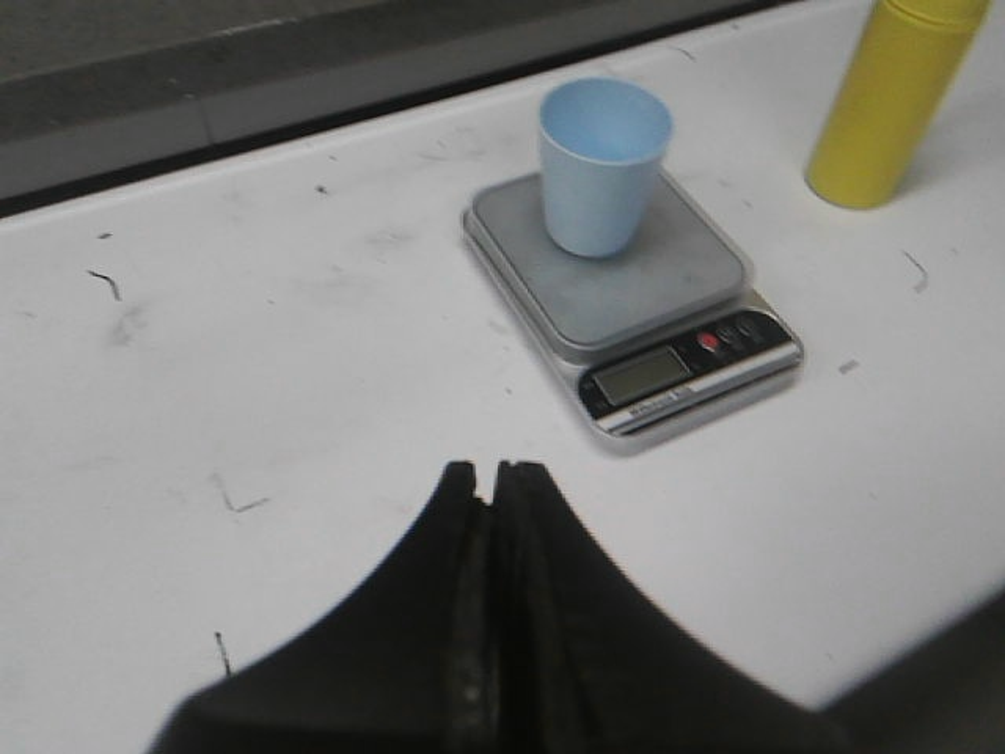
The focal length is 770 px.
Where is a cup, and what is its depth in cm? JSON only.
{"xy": [605, 126], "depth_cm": 46.1}
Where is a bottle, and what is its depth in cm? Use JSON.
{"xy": [916, 40], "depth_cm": 46.7}
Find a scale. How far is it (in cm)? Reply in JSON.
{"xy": [657, 336], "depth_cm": 45.9}
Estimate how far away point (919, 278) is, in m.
0.533
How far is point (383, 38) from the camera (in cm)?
56.1
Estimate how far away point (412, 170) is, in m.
0.580
